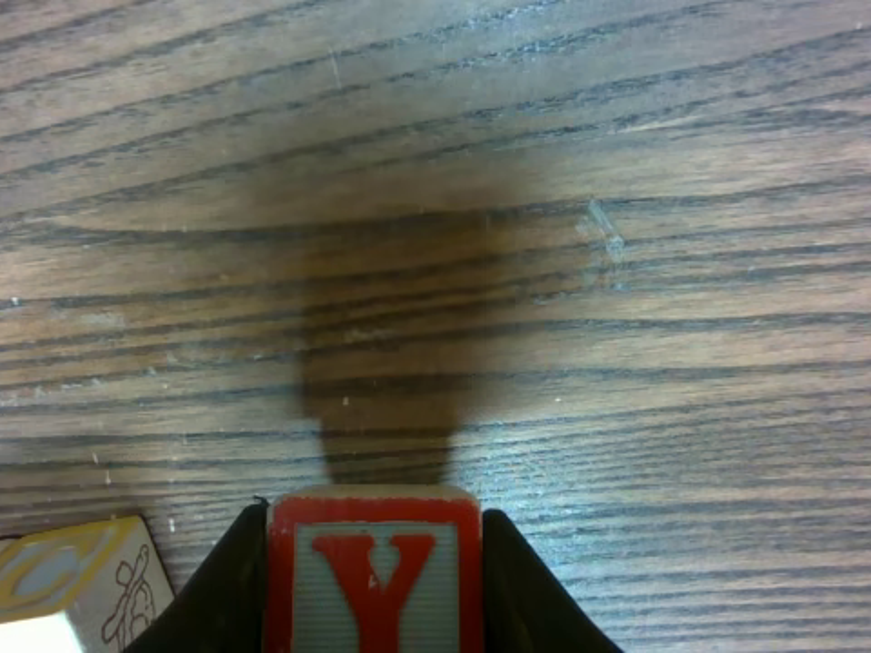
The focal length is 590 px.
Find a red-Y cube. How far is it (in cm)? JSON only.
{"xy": [372, 543], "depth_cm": 8.2}
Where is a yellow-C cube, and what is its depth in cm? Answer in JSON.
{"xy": [69, 592], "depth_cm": 10.6}
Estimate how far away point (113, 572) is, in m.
0.114
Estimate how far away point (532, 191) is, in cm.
10.5
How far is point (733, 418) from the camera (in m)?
0.114
